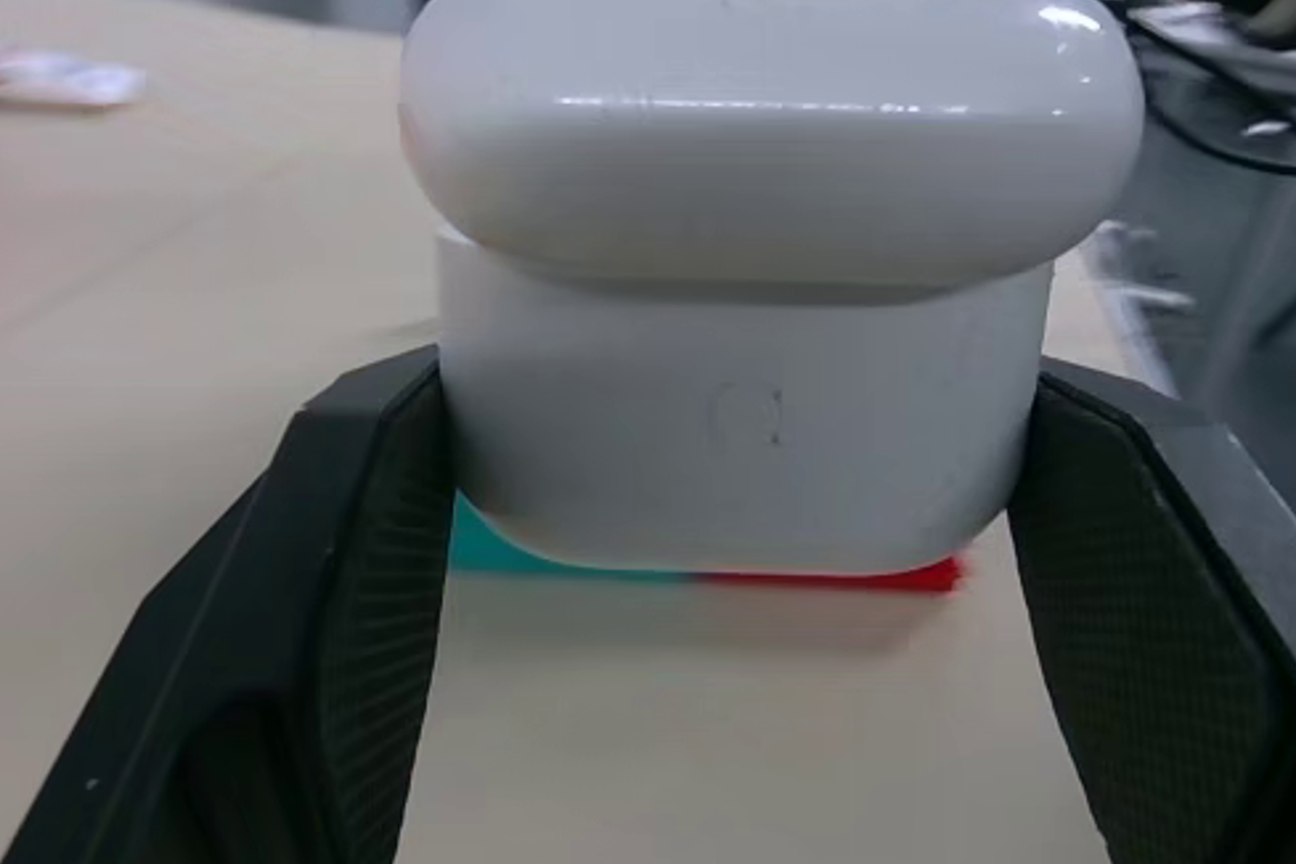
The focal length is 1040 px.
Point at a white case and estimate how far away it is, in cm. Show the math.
Position in the image: (761, 292)
Edge pixels: (438, 261), (1050, 277)
Apparent span = sqrt((1050 - 438)**2 + (277 - 261)**2) = 612 px
Actual span ~ 5.0 cm
Distance = focal length * actual span / apparent span = 1040 * 5.0 / 612 = 8.5 cm
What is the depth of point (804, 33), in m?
0.076
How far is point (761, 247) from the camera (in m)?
0.076
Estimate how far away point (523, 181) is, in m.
0.075
